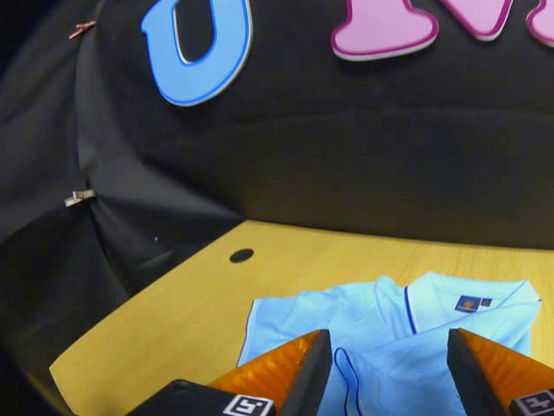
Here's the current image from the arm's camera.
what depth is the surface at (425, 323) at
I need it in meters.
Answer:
Approx. 0.239 m.
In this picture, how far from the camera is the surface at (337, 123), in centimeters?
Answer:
Approx. 34.0 cm.
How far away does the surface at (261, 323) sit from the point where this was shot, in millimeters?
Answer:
Approx. 335 mm.
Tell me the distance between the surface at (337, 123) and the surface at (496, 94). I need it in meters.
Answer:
Approx. 0.198 m.
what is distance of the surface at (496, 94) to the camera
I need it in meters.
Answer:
Approx. 0.195 m.
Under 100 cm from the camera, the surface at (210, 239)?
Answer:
Yes.
